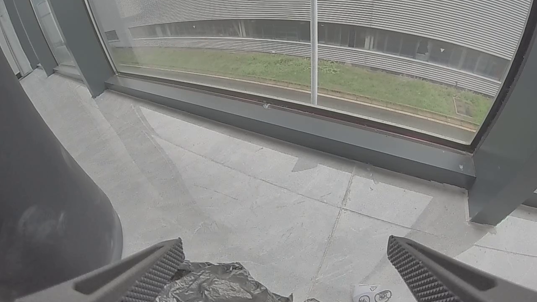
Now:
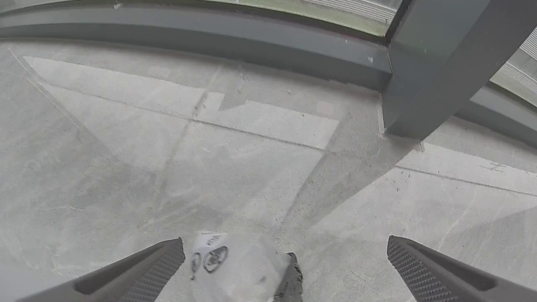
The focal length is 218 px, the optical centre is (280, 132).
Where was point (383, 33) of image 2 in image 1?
[469, 141]
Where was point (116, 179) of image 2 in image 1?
[293, 245]
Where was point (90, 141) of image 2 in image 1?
[265, 215]
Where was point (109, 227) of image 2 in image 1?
[290, 278]
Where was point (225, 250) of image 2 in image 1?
[389, 291]
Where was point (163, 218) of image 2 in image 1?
[331, 274]
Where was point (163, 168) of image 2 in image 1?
[328, 241]
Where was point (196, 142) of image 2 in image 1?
[349, 224]
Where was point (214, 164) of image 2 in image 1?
[363, 240]
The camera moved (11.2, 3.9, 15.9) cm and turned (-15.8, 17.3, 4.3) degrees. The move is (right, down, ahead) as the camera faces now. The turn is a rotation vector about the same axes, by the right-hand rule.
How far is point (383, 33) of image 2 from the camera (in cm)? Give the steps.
Same point in image 1: (469, 141)
Lens distortion: too large to triangulate
Estimated depth ≈ 31.1 cm
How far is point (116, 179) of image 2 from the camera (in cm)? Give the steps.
Same point in image 1: (293, 245)
Lens distortion: too large to triangulate
Estimated depth ≈ 21.2 cm
